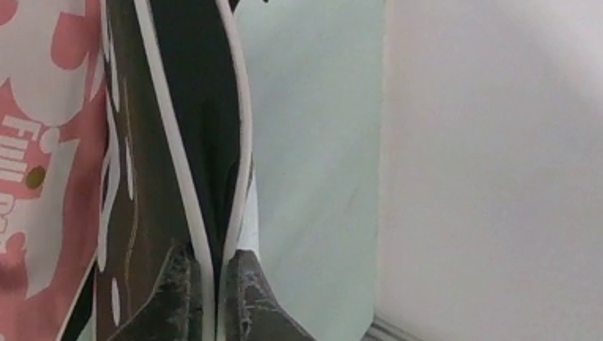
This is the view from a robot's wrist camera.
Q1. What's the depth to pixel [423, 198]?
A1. About 855 millimetres.

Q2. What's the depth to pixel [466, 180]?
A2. About 796 millimetres.

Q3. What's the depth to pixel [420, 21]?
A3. About 677 millimetres.

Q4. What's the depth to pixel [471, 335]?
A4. About 1017 millimetres.

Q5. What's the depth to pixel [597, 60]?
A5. About 609 millimetres.

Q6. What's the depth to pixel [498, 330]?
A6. About 968 millimetres.

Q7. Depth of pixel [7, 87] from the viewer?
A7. About 278 millimetres.

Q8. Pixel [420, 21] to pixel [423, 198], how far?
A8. About 255 millimetres.

